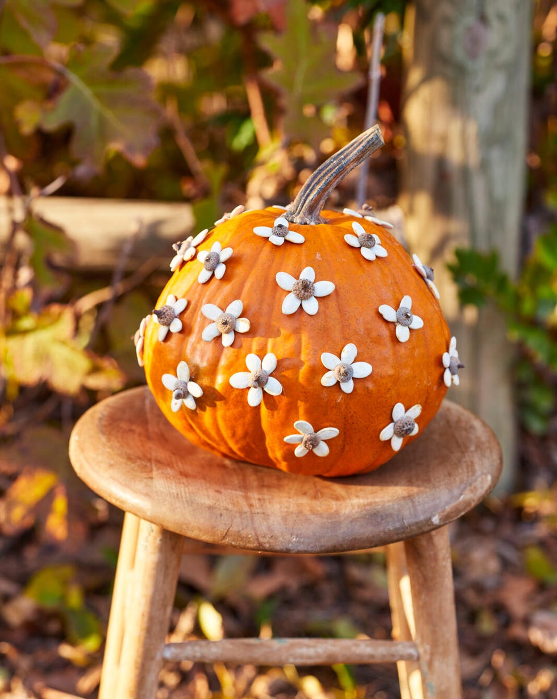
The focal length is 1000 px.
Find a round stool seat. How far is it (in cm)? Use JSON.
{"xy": [273, 495], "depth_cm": 68.0}
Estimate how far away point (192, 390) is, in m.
0.69
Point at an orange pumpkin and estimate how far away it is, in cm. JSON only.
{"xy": [300, 336], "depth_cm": 66.9}
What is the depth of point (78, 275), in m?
1.22
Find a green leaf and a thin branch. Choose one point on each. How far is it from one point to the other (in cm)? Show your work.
Green leaf: at (105, 108), depth ~ 100.1 cm
Thin branch: at (371, 98), depth ~ 108.0 cm
Difference across the image ~ 27.5 cm
Depth difference = 108.0 - 100.1 = 7.9 cm
Straight-line distance = sqrt(difference across the image**2 + depth difference**2) = sqrt(27.5**2 + 7.9**2) = 28.6 cm
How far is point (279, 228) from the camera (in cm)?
69.0
